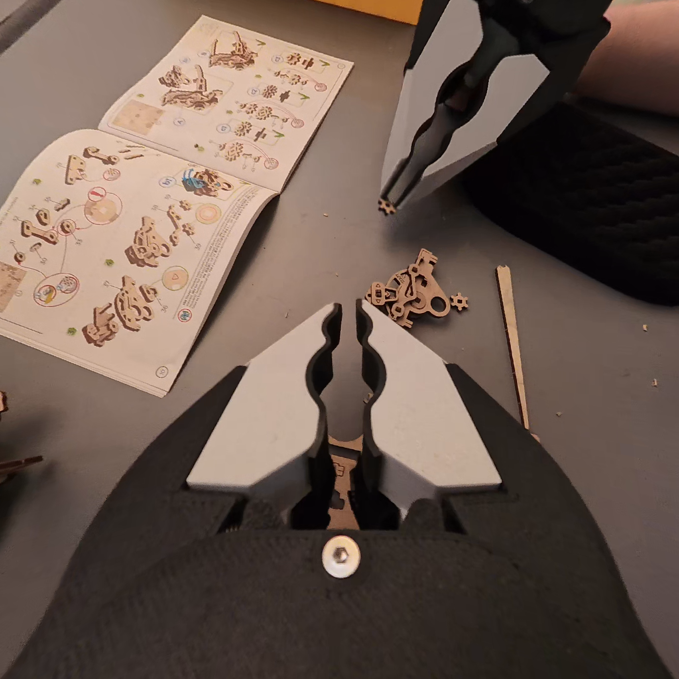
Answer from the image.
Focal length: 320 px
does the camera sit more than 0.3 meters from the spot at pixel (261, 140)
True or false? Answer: false
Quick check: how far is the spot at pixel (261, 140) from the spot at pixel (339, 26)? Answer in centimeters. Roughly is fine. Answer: ~16 centimeters
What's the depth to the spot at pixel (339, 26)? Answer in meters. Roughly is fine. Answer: ~0.29 meters
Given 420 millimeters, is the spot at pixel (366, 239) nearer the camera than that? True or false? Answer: true
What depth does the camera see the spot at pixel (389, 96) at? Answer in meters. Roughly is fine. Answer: ~0.26 meters
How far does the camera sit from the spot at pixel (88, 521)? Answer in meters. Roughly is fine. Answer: ~0.16 meters
